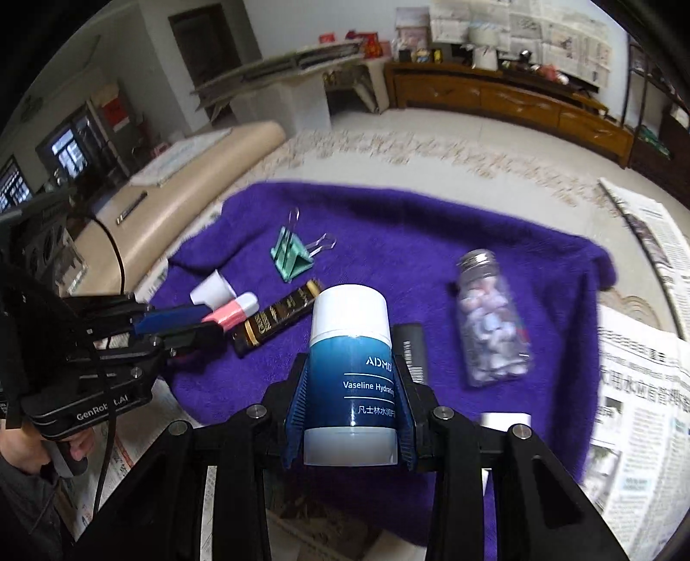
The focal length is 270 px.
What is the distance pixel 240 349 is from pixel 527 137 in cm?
183.6

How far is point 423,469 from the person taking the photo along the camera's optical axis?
0.213 ft

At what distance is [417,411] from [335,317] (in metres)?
0.05

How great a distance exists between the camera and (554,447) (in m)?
0.10

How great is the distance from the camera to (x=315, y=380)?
9.7 cm

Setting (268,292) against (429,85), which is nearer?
(268,292)

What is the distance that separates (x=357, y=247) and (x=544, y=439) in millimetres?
200

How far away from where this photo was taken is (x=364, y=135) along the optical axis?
382mm

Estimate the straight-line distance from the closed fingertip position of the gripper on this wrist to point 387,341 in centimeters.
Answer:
3.1

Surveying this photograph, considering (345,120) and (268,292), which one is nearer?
(268,292)

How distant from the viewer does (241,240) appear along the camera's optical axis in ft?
0.81

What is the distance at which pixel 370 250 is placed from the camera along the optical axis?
0.22 meters

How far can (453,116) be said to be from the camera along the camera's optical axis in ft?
4.62

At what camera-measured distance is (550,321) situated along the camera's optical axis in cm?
14.7

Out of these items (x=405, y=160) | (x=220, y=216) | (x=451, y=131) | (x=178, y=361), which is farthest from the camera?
(x=451, y=131)

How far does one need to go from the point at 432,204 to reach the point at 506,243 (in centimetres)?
6.6

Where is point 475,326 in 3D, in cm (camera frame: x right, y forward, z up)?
(7.3, 14.2, -1.9)

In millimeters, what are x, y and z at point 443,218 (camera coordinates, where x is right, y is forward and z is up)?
(73, 194, 60)

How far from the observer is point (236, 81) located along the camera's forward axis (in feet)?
3.12

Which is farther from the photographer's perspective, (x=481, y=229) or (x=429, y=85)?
(x=429, y=85)

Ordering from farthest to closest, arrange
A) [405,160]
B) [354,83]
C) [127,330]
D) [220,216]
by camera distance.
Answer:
[354,83] → [405,160] → [220,216] → [127,330]

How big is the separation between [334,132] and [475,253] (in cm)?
38.4

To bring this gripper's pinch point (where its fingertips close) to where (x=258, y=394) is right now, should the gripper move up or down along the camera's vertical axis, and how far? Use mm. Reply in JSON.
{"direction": "down", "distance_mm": 30}

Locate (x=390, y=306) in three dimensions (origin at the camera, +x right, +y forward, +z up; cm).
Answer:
(2.8, 18.2, -0.8)

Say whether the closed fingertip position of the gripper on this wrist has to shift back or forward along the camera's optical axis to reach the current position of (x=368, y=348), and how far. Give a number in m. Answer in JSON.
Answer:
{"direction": "back", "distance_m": 0.031}

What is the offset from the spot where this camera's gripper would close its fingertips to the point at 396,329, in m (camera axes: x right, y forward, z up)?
(0.027, 0.031, 0.015)

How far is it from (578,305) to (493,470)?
0.14 m
